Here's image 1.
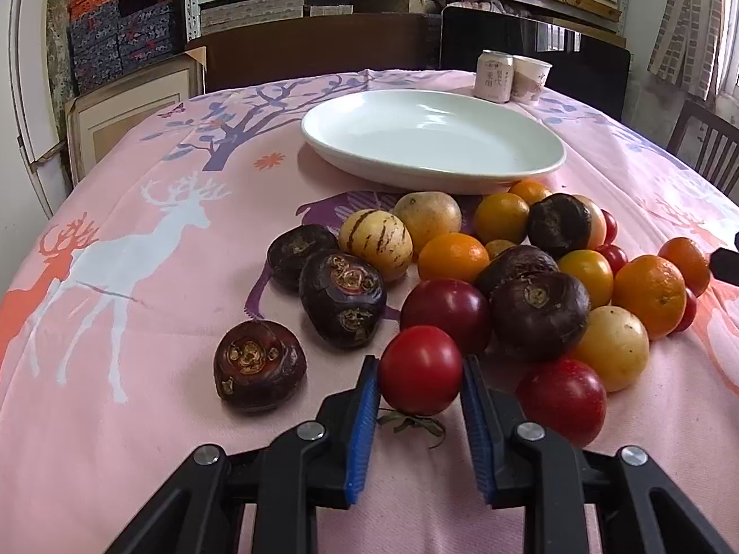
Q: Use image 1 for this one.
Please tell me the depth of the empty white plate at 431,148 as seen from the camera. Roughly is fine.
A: 326 millimetres
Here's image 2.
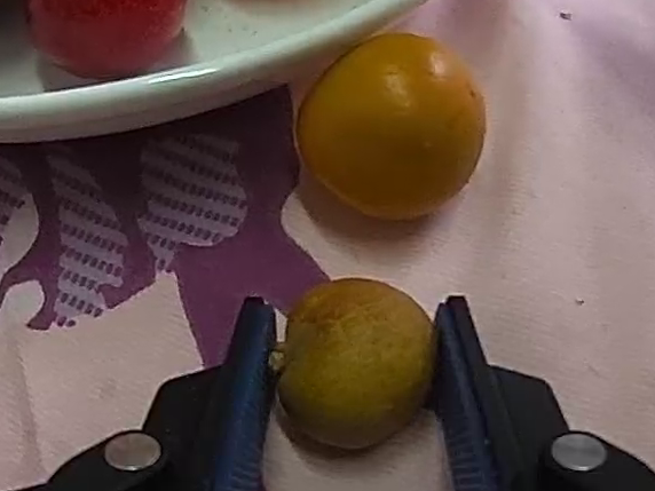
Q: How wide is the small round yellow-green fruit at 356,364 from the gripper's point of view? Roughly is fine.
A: 26 millimetres
